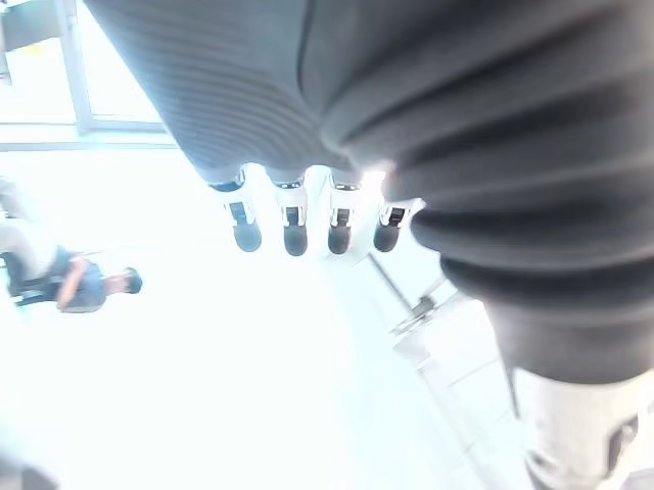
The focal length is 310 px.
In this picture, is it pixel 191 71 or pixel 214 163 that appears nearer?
pixel 191 71

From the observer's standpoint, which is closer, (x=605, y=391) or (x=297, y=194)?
(x=605, y=391)

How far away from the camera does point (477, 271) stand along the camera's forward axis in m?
0.074

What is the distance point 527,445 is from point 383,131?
0.100 metres

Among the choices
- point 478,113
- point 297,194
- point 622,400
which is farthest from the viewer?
point 297,194

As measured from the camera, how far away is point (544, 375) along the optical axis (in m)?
0.073

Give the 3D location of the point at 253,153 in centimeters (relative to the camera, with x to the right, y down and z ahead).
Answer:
(-2.4, -3.0, 9.2)

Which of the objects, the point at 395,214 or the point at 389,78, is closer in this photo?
the point at 389,78

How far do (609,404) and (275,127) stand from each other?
0.105m

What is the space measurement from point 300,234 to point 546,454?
0.489 ft

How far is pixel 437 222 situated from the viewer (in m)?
0.071

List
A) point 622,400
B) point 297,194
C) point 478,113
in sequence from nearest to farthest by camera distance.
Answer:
point 478,113 → point 622,400 → point 297,194

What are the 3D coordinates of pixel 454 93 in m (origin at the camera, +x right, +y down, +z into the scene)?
(0.020, -0.027, 0.052)

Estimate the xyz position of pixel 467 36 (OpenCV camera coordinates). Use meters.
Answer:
(0.020, -0.033, 0.046)

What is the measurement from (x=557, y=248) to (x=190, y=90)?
0.276ft

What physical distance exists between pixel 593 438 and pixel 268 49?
11.9cm

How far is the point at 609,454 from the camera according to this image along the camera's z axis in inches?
3.10

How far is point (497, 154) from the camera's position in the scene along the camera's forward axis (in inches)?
2.11

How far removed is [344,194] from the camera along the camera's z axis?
15.1cm

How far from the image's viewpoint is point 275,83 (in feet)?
0.224

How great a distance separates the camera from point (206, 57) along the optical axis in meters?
0.065

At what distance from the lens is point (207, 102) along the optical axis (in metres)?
0.075
